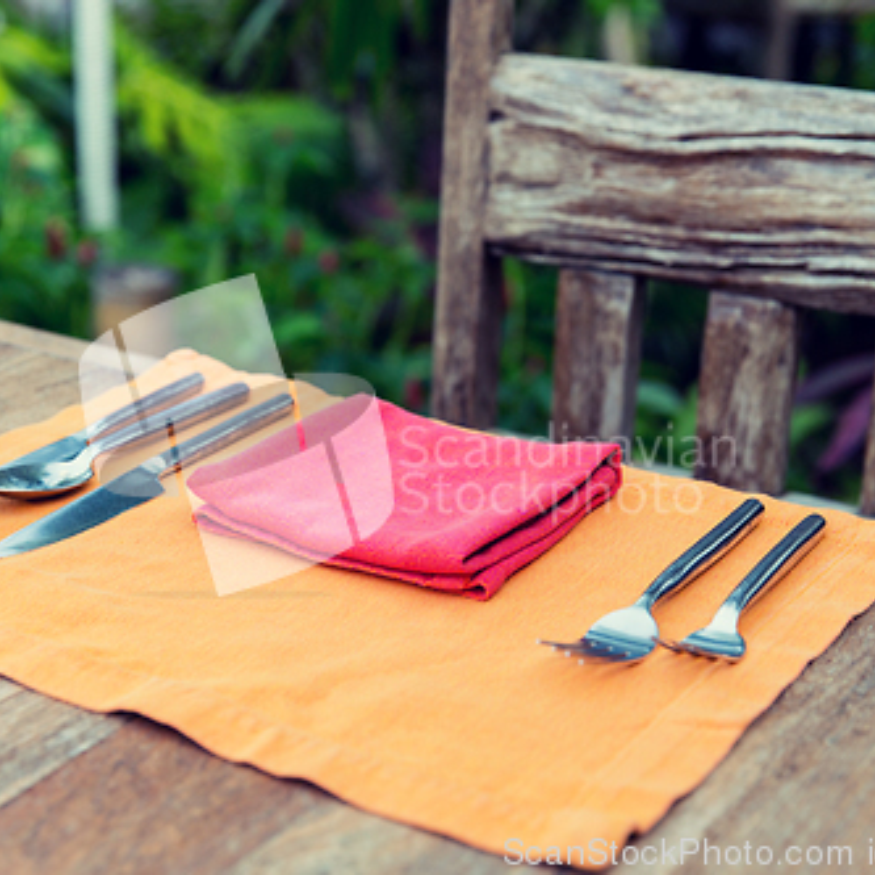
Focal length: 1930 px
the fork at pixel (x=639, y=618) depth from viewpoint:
0.723 m
